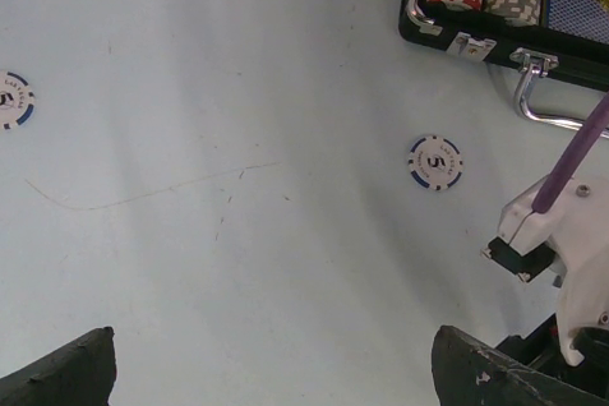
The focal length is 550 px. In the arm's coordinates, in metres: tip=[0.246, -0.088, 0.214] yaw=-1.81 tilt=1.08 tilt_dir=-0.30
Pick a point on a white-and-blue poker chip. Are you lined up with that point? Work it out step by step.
White-and-blue poker chip: at (0, 96)
Spot straight below the gripper: (236, 365)
Gap right in the picture ≈ -0.157 m
Gap up in the picture ≈ 0.173 m
Picture right, in the arm's axes = (cos(yaw), sin(yaw)) = (cos(-1.81), sin(-1.81)) = (-0.237, -0.972)
Picture up, in the arm's axes = (-sin(yaw), cos(yaw)) = (0.972, -0.237)
Move = gap right · picture right + gap up · picture up = -0.157 · (-0.237, -0.972) + 0.173 · (0.972, -0.237) = (0.205, 0.112) m
Target = tip + move = (0.246, -0.088) + (0.205, 0.112) = (0.451, 0.024) m
Length of the move = √(0.205² + 0.112²) = 0.234 m
Lined up (within 0.02 m)? 0.234 ≥ 0.02, so no
